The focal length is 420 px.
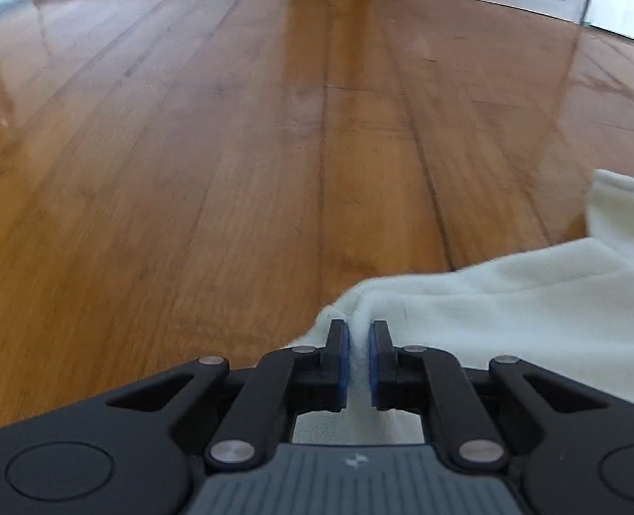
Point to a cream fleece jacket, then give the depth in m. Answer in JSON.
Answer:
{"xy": [605, 333], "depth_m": 0.155}

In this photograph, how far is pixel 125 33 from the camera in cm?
41.9

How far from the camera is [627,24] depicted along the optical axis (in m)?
0.603

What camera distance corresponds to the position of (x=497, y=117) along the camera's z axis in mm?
287

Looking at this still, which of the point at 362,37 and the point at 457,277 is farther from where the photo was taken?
the point at 362,37

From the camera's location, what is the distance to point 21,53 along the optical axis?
41.8 centimetres

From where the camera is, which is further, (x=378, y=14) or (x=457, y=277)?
(x=378, y=14)

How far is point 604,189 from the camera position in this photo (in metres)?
0.201

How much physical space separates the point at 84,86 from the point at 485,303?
366 mm

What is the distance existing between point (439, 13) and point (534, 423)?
0.567m

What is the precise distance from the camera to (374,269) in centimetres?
18.4

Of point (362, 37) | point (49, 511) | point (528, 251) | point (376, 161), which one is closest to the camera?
point (49, 511)

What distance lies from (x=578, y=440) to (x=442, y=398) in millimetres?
28

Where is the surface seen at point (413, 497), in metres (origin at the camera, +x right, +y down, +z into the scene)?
(0.013, 0.035, 0.052)

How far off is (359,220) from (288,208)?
0.036 meters

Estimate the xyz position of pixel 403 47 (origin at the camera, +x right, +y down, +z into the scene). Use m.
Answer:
(0.082, -0.208, 0.375)

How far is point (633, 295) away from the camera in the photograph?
16.4 centimetres

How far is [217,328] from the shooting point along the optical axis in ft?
0.536
